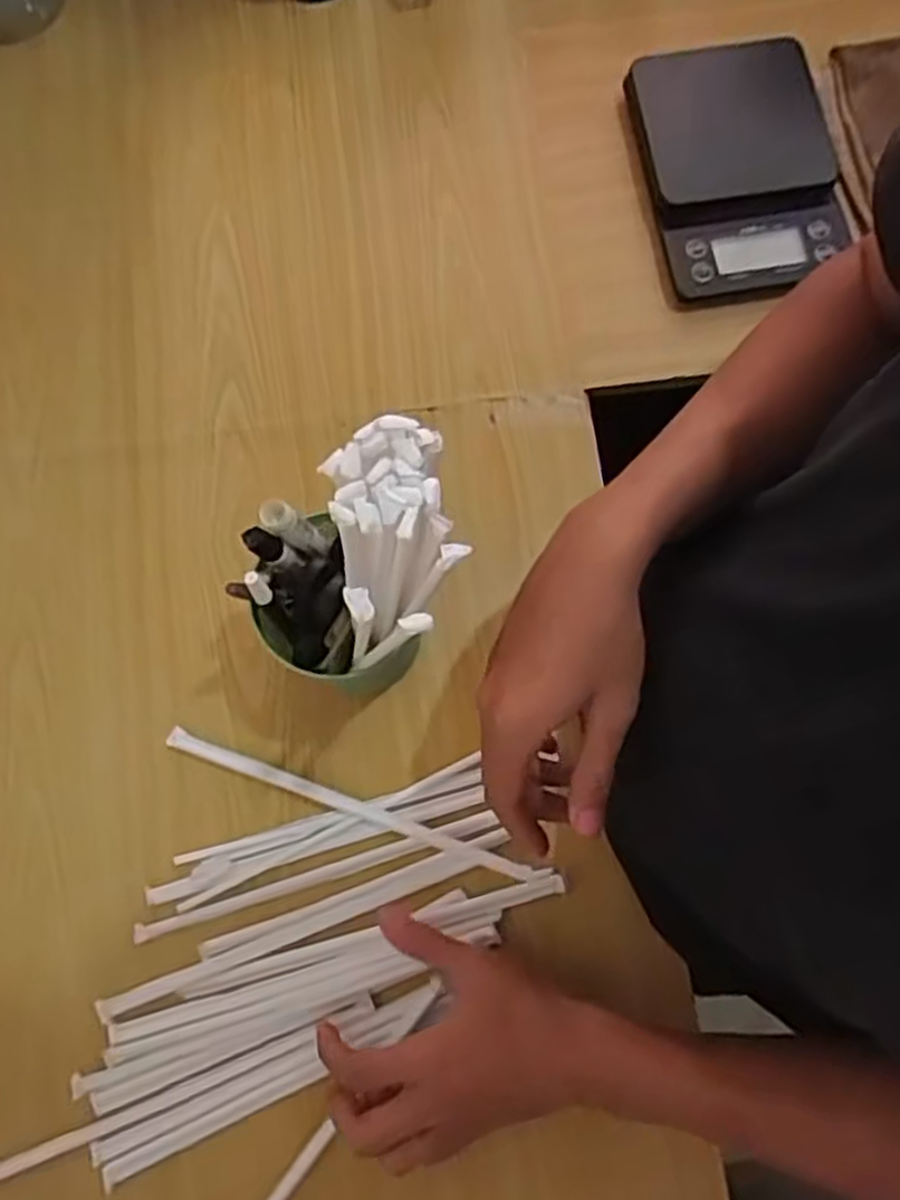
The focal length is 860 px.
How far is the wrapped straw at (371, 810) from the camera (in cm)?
52.4
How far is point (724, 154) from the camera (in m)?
0.60
